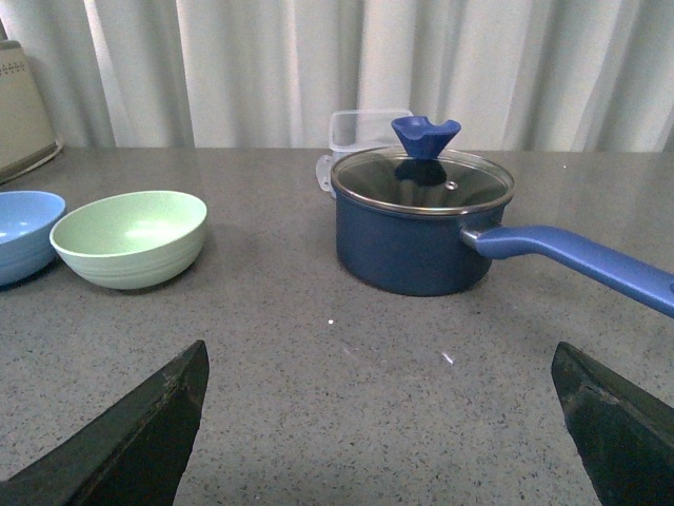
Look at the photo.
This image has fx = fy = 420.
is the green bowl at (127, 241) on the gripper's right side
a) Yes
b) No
b) No
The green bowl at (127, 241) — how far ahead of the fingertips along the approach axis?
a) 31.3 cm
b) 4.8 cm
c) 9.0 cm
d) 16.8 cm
a) 31.3 cm
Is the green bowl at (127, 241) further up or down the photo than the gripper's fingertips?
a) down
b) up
b) up
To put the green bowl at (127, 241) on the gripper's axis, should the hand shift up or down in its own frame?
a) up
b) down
b) down
